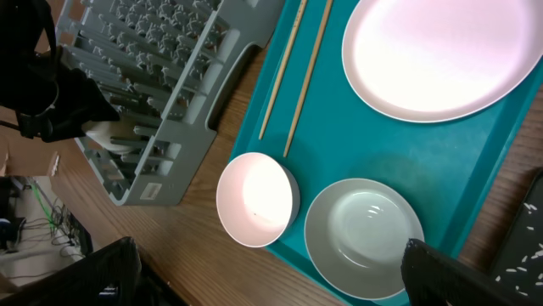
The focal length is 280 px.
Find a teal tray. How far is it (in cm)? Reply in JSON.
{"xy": [436, 161], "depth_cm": 29.1}
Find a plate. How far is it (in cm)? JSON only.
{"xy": [439, 55], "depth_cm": 29.8}
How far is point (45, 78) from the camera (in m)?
0.325
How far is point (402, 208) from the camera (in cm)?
28.8
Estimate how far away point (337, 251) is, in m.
0.327
